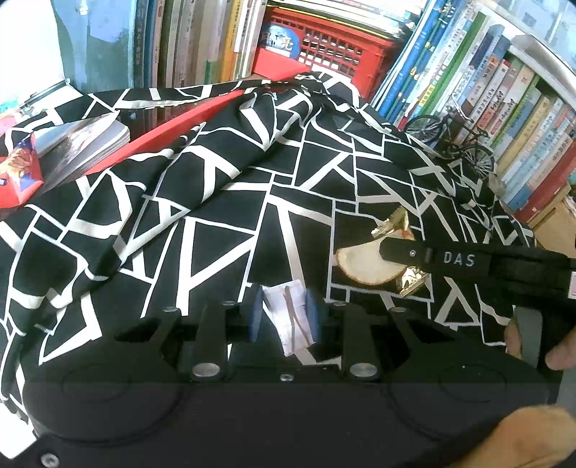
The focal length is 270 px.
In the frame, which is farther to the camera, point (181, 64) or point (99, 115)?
point (181, 64)

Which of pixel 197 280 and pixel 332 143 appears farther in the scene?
pixel 332 143

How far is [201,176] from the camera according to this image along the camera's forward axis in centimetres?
22.1

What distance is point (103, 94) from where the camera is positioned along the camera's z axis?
0.204 metres

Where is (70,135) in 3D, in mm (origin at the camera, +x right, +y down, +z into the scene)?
(-210, -89, 186)

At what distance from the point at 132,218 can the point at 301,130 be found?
0.765ft

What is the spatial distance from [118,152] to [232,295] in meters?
0.158

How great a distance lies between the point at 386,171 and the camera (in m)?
0.326

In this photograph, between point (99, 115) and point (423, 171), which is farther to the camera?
point (423, 171)

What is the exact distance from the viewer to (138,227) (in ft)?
0.617

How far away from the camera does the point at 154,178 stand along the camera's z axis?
20.0 cm

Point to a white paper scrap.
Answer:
[292, 322]

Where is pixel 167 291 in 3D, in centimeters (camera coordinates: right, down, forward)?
(-9.0, 4.9, 18.7)

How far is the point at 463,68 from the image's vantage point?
0.956 feet

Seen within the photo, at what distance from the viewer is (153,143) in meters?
0.220

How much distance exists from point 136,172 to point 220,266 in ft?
0.344

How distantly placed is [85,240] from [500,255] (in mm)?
257

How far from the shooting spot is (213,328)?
0.260 feet
